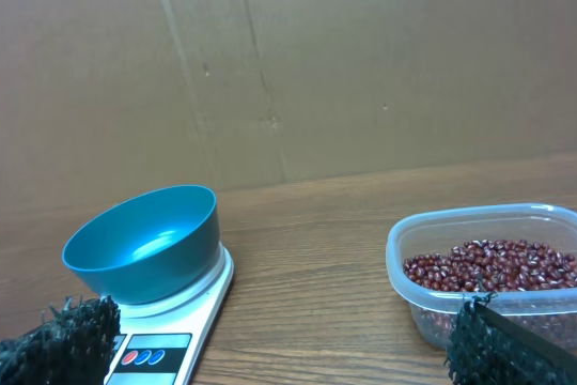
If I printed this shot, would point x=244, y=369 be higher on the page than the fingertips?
No.

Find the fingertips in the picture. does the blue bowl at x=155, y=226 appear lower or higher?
The blue bowl at x=155, y=226 is higher in the picture.

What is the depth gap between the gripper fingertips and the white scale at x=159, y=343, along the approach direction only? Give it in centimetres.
16.3 cm from the fingertips.

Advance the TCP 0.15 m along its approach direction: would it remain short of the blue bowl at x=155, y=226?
yes

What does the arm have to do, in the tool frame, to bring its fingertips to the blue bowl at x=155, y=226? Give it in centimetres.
The gripper should go 17.7 cm left, 16.0 cm down and 32.2 cm forward.

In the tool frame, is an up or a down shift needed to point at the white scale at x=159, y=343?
Shift down.

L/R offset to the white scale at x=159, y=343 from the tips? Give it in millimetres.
Around 123 mm left.

